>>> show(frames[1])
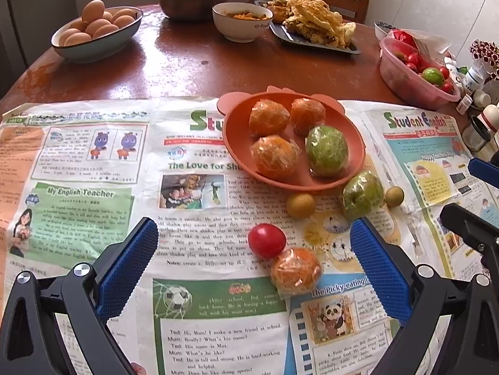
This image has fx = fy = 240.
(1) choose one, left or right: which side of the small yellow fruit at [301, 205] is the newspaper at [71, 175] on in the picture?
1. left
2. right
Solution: 1. left
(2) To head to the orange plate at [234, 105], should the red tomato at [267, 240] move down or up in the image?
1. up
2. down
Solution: 1. up
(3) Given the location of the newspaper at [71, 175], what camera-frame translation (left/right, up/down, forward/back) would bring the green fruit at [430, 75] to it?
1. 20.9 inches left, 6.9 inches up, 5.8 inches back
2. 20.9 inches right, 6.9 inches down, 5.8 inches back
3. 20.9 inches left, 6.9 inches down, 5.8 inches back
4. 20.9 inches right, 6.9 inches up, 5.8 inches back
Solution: 3. 20.9 inches left, 6.9 inches down, 5.8 inches back
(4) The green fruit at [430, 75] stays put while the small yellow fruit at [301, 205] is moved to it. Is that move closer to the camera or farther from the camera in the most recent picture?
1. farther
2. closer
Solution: 1. farther
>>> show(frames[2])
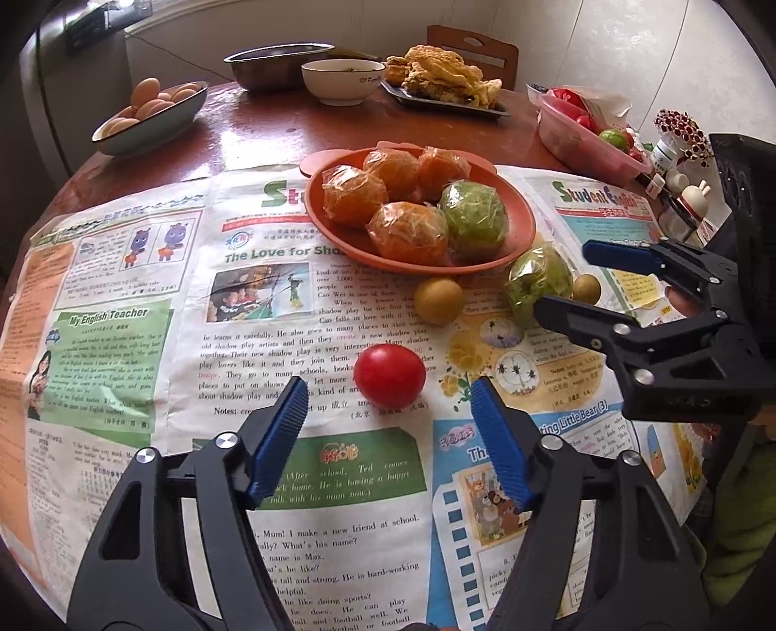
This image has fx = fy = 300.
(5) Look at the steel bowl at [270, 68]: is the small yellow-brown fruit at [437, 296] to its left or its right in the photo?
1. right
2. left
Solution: 1. right
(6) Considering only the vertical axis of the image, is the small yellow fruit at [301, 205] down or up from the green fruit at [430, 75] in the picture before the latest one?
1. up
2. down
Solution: 2. down
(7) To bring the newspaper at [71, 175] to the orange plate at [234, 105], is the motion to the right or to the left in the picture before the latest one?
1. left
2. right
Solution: 2. right
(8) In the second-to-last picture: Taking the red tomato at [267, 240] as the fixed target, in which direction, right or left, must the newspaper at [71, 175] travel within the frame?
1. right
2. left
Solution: 1. right
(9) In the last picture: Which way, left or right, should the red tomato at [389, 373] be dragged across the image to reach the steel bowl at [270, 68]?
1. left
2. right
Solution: 1. left
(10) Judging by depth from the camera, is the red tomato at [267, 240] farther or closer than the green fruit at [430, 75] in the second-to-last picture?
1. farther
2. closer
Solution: 2. closer
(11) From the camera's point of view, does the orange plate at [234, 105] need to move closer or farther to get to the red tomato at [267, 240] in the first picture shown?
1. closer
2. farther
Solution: 1. closer
